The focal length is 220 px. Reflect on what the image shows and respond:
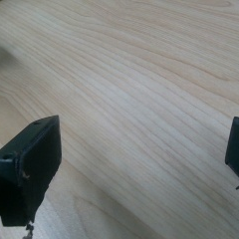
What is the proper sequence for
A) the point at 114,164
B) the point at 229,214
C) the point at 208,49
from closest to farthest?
the point at 229,214 < the point at 114,164 < the point at 208,49

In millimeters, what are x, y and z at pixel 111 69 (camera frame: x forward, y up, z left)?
(178, 41, 7)

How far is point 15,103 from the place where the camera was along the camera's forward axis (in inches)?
6.72

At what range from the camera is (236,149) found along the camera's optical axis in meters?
0.091

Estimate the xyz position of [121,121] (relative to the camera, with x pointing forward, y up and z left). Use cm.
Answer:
(14.8, -0.1, -0.1)

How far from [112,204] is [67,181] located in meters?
0.031

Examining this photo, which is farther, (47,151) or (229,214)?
(229,214)

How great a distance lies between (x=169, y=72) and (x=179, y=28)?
58 mm

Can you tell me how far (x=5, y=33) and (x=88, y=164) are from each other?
187 millimetres

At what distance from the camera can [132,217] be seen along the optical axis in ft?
0.367

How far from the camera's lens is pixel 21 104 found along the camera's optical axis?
169 millimetres

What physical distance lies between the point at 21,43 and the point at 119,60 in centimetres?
10.8

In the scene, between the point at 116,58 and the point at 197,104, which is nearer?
the point at 197,104

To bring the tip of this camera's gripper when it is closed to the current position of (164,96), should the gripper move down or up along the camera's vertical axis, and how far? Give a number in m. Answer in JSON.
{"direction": "up", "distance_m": 0.025}

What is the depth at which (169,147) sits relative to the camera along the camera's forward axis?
0.431 feet

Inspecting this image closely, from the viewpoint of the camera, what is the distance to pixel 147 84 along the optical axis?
163mm

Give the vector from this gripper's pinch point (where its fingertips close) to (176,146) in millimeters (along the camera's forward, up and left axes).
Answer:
(19, -8, -25)

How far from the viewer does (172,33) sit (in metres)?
0.195

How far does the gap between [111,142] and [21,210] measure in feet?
0.253

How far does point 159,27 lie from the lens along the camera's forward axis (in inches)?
7.97

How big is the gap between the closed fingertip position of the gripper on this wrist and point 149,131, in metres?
0.029

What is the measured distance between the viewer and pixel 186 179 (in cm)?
11.9

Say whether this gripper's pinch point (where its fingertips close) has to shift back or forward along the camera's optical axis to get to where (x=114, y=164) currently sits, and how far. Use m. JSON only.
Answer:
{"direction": "forward", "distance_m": 0.018}

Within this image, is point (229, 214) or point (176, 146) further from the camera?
point (176, 146)

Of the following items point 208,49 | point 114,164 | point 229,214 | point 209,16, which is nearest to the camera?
point 229,214

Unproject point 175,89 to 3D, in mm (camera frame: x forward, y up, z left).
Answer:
(157, 22, -41)

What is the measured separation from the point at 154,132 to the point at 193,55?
0.262 feet
